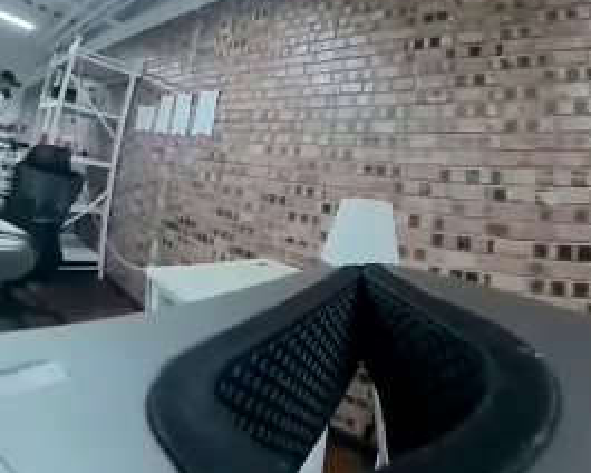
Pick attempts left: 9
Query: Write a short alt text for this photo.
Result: A dark two-fingered gripper in a room with a brick wall, seen from a camera mounted on it.
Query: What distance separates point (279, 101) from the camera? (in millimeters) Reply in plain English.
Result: Point (279, 101) sits 1659 millimetres from the camera.
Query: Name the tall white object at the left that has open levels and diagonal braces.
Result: It is a metal shelving rack.
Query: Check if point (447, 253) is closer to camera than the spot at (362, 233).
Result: nope
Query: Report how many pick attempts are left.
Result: 9 pick attempts
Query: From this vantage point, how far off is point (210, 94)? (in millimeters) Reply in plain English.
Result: The range from the camera to point (210, 94) is 2046 millimetres.
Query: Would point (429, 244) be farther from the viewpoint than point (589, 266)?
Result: yep
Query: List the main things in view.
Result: In view are a dark gripper, a brick wall with pale sheets on it, a white tapered object, a pale table, a dark office chair and a white shelving rack.
